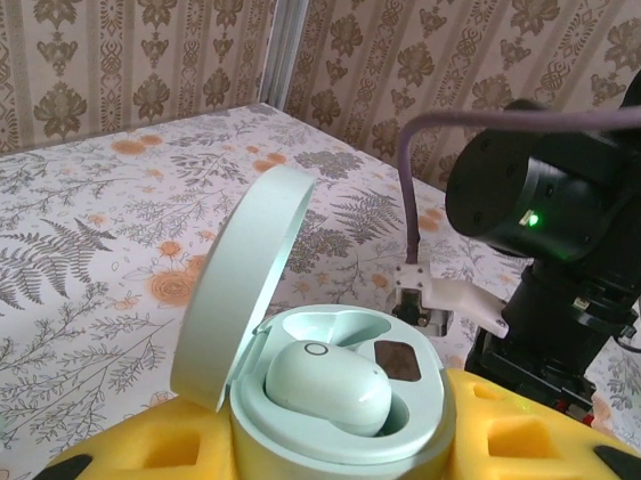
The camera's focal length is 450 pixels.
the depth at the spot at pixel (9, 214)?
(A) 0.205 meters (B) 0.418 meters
B
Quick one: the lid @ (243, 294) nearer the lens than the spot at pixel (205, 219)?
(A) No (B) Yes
B
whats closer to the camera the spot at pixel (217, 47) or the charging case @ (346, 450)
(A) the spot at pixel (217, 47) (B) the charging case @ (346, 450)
B
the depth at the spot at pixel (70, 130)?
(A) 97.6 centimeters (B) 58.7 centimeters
B
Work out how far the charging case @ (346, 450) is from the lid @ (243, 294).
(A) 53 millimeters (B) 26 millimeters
B
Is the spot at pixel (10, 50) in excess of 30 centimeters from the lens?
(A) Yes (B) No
A
